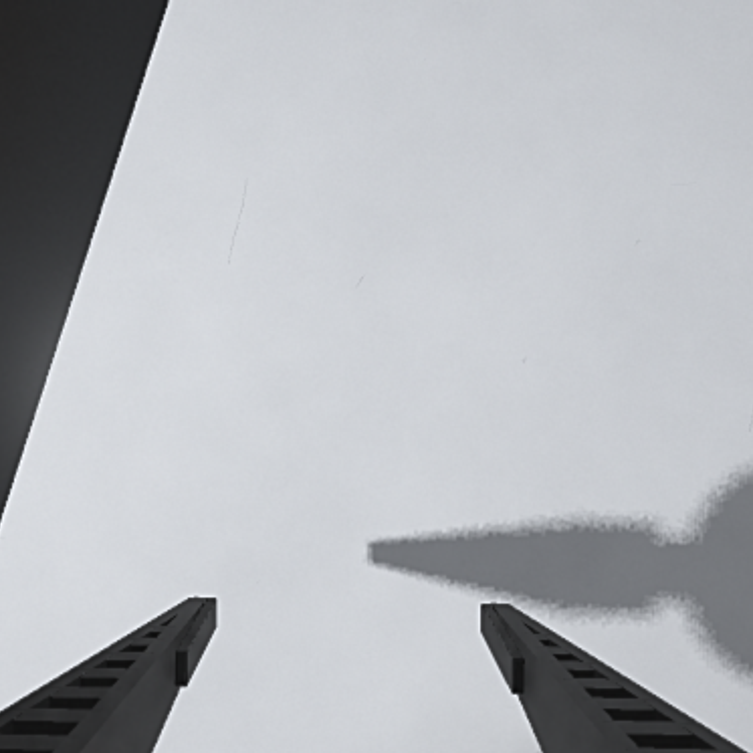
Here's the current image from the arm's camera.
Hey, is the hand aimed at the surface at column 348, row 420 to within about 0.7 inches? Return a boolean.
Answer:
False
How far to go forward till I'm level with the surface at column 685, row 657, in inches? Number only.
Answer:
2.4
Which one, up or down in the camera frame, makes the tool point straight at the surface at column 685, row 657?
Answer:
down
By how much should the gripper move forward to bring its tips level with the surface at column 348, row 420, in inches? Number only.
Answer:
2.5
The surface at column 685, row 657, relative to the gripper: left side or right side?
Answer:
right
